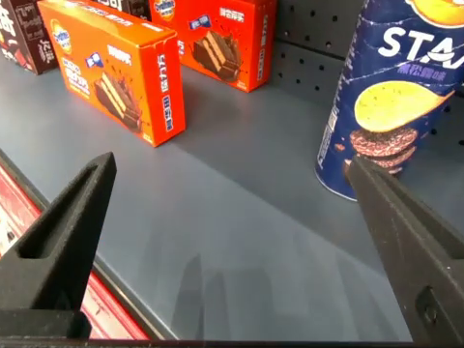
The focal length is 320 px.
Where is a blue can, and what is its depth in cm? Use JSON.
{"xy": [419, 40], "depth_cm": 19.1}
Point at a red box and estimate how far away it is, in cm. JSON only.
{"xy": [118, 57], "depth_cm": 28.9}
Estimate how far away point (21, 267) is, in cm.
7.6
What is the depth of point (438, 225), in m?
0.090
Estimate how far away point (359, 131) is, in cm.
24.7
